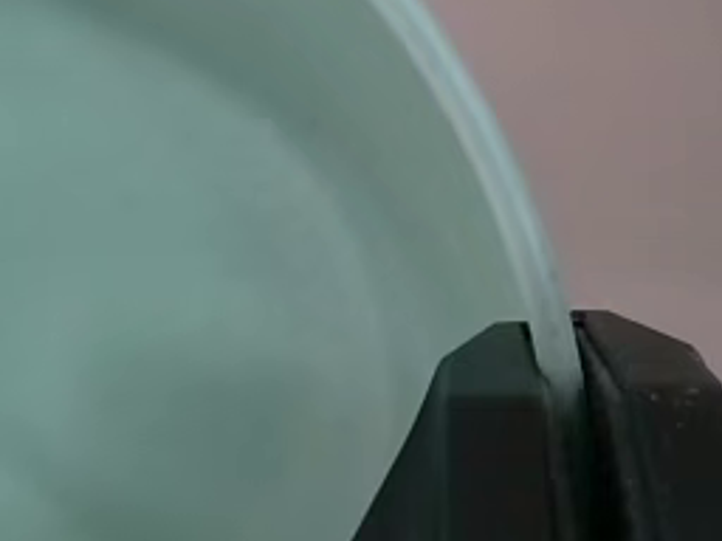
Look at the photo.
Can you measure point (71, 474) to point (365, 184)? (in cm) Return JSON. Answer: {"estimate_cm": 5.3}
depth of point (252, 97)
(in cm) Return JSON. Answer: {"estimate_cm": 12.0}
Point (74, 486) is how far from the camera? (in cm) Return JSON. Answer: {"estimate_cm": 13.8}
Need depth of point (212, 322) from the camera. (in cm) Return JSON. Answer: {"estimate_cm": 12.9}
